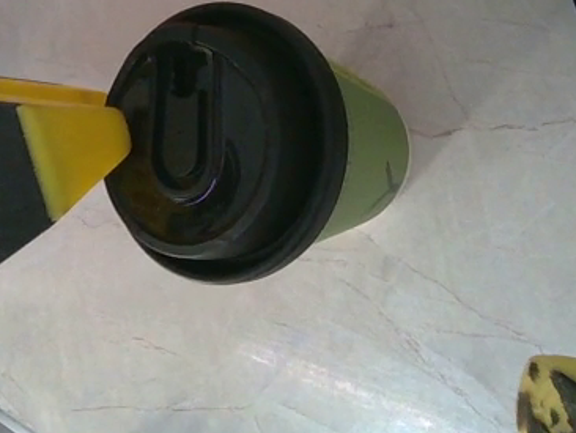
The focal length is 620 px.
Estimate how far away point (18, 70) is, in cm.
43.8
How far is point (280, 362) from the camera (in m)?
0.303
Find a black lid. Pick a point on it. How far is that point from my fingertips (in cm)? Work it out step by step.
Where the fingertips would meet: at (210, 390), depth ≈ 9.3 cm
Black lid: at (227, 186), depth ≈ 17.4 cm
Ahead = object depth - fingertip depth = 17.4 - 9.3 = 8.1 cm
Right of the fingertips ≈ 0.6 cm
Down from the fingertips ≈ -2.7 cm
Straight-line distance = √(ahead² + right² + down²) = √(8.1² + 0.6² + (-2.7)²) = 8.6 cm
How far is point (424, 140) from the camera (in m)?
0.264
